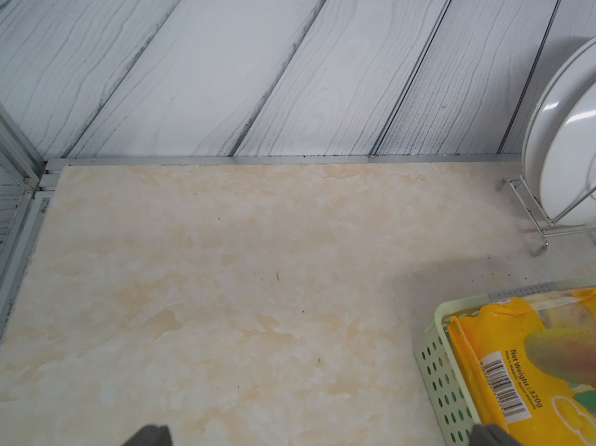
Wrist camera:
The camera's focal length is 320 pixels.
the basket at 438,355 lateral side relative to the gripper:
right
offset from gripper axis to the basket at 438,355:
right by 4.8 inches, down by 5.2 inches
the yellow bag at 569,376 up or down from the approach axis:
down
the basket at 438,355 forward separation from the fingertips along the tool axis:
6.7 inches
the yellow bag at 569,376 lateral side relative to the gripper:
right
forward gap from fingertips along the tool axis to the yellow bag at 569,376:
4.7 inches
